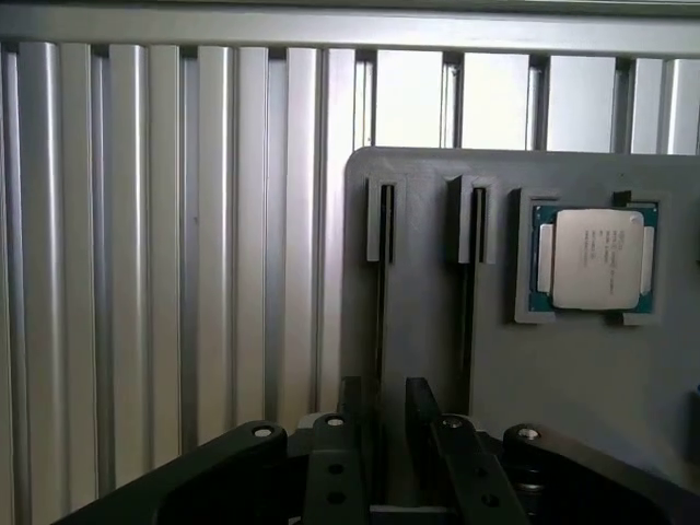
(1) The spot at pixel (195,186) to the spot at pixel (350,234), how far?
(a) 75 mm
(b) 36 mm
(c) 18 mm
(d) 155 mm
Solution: a
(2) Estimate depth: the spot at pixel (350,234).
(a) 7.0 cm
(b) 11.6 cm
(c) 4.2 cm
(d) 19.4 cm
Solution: d
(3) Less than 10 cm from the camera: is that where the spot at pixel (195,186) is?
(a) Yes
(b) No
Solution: b
